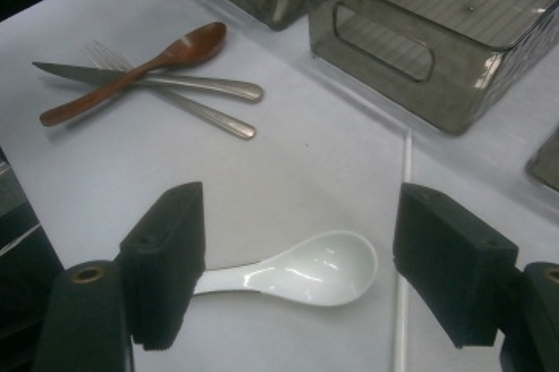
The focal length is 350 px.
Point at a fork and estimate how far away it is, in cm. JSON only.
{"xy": [106, 59], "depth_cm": 34.3}
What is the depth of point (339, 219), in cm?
22.7
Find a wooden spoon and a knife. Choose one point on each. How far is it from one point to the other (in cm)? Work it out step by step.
Wooden spoon: at (198, 45), depth ≈ 31.6 cm
Knife: at (244, 91), depth ≈ 29.1 cm
Gap across the image ≈ 6.6 cm
Depth gap = 31.6 - 29.1 = 2.5 cm
Straight-line distance = √(gap across the image² + depth gap²) = √(6.6² + 2.5²) = 7.1 cm
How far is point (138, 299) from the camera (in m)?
0.068
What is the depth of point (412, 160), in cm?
24.0
